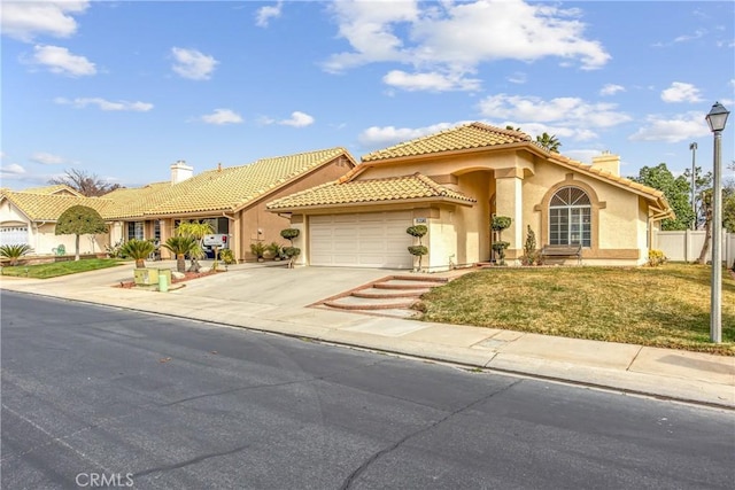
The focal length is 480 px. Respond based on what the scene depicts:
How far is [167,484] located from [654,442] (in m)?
4.47

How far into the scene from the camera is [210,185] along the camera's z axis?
1209 inches

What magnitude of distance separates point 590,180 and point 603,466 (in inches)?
609

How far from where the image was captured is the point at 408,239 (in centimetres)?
1817

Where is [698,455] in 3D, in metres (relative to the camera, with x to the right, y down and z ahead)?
(3.05, 1.94, 4.41)

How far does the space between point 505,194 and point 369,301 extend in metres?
7.69

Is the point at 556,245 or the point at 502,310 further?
the point at 556,245

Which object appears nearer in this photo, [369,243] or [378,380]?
[378,380]

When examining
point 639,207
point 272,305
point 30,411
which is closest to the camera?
point 30,411

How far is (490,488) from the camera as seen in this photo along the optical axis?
373cm

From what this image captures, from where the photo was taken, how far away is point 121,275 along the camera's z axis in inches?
896

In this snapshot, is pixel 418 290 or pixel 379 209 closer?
pixel 418 290

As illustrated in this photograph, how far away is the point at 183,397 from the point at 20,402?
186cm

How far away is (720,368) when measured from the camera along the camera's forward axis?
7.08m

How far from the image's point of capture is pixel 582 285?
12.7 m

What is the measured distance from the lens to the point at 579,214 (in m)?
18.0

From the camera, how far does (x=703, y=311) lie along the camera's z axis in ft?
33.3

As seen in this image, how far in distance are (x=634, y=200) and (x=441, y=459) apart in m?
15.9

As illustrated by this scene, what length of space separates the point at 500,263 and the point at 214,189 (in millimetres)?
18820

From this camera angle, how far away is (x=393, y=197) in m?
17.7

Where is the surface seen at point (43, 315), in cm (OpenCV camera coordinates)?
(-857, 185, 1265)

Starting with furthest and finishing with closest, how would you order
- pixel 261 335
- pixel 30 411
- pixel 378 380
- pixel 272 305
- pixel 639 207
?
pixel 639 207 → pixel 272 305 → pixel 261 335 → pixel 378 380 → pixel 30 411

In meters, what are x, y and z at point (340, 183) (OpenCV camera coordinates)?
(-1.27, -2.91, 22.48)
